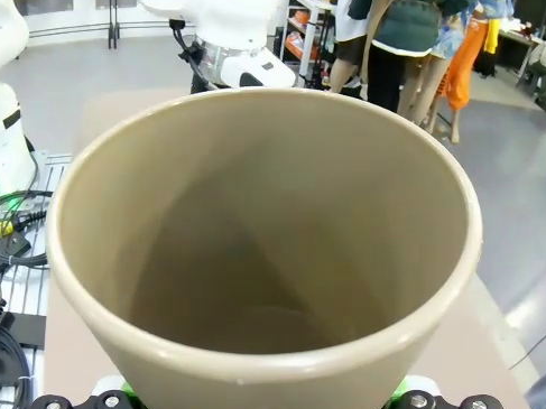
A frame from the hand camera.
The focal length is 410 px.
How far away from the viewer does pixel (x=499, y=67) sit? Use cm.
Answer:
It's about 495.8 cm away.
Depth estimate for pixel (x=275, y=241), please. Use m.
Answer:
The depth is 0.137 m.
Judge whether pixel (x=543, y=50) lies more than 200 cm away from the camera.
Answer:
yes
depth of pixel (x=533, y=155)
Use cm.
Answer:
Roughly 300.9 cm.
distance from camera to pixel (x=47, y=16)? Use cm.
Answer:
Maybe 321.0 cm.
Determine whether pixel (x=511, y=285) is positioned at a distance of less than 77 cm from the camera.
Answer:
no
